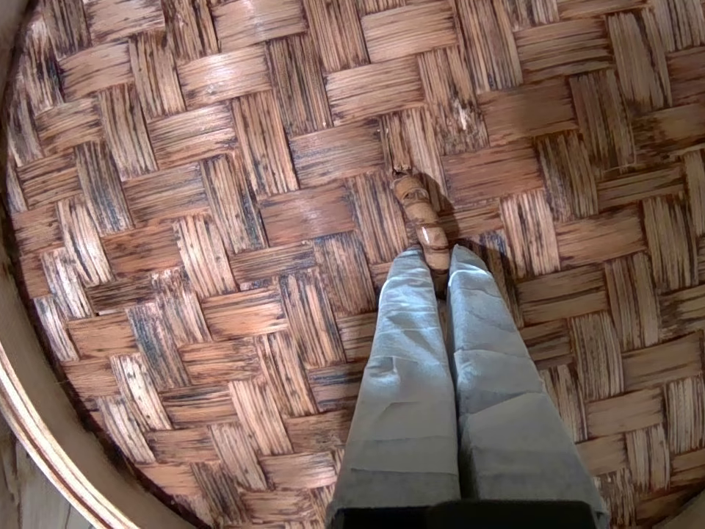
- What depth does the camera see the spot at pixel <110, 153> at in cm?
- 14.7 cm
- For this image, determine the depth of the spot at pixel <610, 31>. Measure in cm.
- 12.1 cm
- Tell me the distance between the camera and the spot at pixel <276, 347>. Measure in cm.
- 15.3 cm
- Camera-to-spot at pixel <642, 412> range in cm?
- 14.3 cm
- i need the depth for the spot at pixel <678, 402>
Measure in cm.
- 14.0 cm
